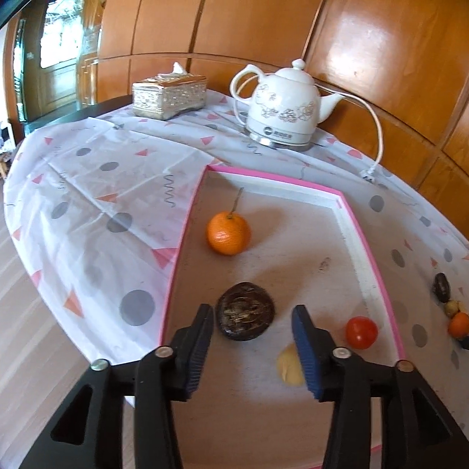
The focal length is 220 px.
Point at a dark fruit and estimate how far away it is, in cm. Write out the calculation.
Pixel: (244, 310)
Opposite edges: (221, 331), (267, 293)
Span in the image = sqrt((267 - 221)^2 + (331 - 293)^2) = 60 px
Real span: about 4.4 cm
Distance = focal length * real span / span in the image = 220 * 4.4 / 60 = 16.1 cm
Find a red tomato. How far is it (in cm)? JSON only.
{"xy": [360, 329], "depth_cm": 16.2}
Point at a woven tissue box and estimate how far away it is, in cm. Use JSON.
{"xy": [166, 95], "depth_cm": 38.1}
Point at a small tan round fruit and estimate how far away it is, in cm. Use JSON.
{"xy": [290, 370], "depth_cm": 13.6}
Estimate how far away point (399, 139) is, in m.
0.394
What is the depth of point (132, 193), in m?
0.242
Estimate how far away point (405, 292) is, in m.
0.237
